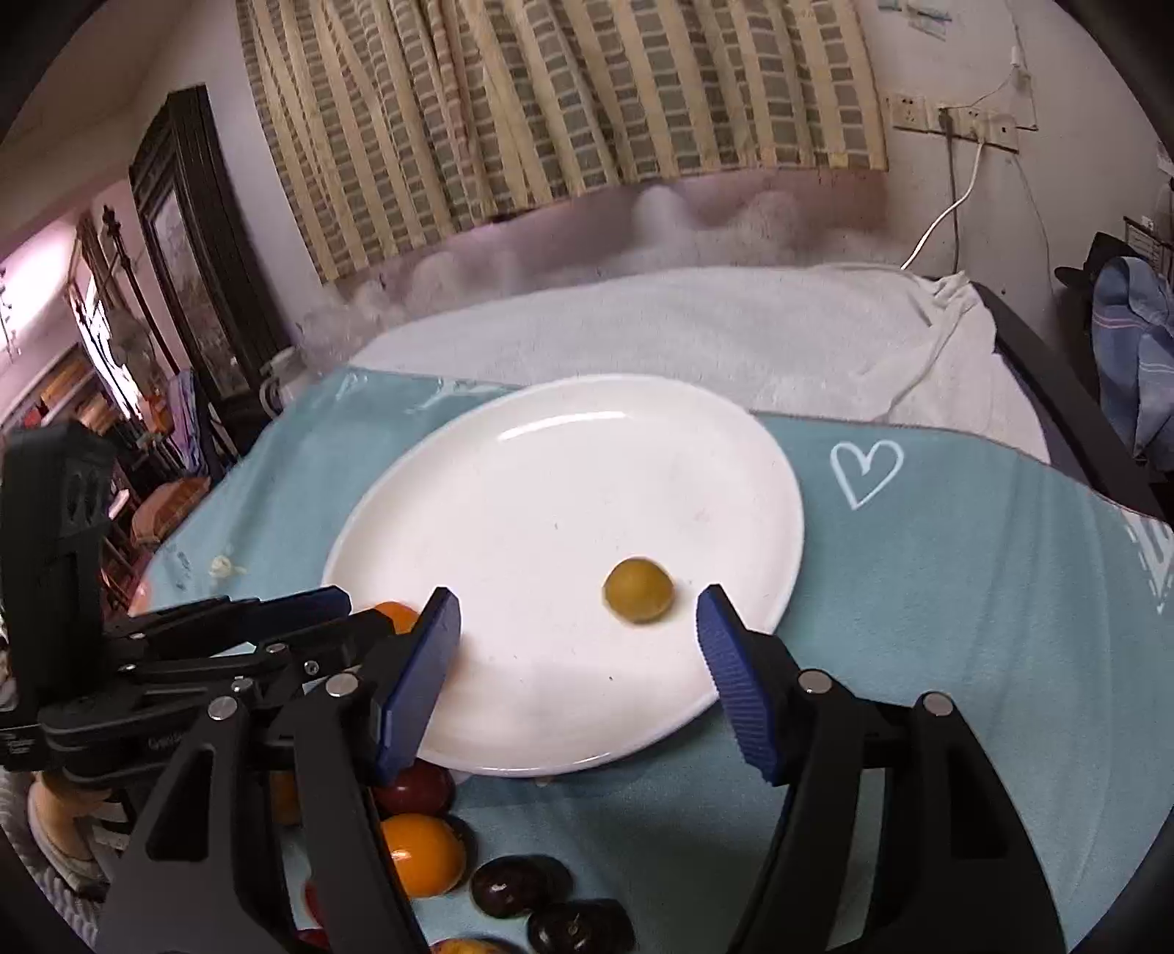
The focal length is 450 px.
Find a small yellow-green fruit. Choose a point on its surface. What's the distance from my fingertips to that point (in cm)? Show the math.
Where the fingertips would meet: pixel (585, 604), depth ≈ 12.9 cm
Small yellow-green fruit: pixel (638, 589), depth ≈ 18.0 cm
Forward = object depth - fingertip depth = 18.0 - 12.9 = 5.1 cm
Right of the fingertips ≈ 2.2 cm
Down from the fingertips ≈ 0.8 cm
Straight-line distance = √(forward² + right² + down²) = √(5.1² + 2.2² + 0.8²) = 5.6 cm
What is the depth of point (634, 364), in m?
0.382
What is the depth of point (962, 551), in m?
0.145
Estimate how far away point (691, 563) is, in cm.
21.2
